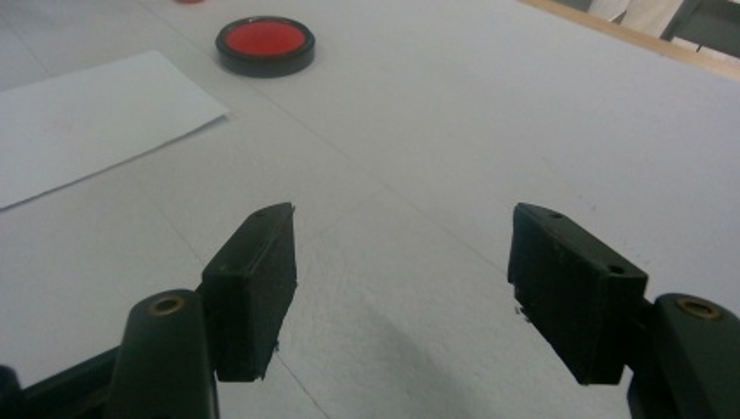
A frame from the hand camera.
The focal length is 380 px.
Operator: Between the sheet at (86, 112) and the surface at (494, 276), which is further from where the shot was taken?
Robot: sheet at (86, 112)
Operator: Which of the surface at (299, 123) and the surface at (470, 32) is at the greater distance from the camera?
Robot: surface at (470, 32)
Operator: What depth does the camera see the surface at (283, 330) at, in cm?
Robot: 14
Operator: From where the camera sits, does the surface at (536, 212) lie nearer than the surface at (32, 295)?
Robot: Yes
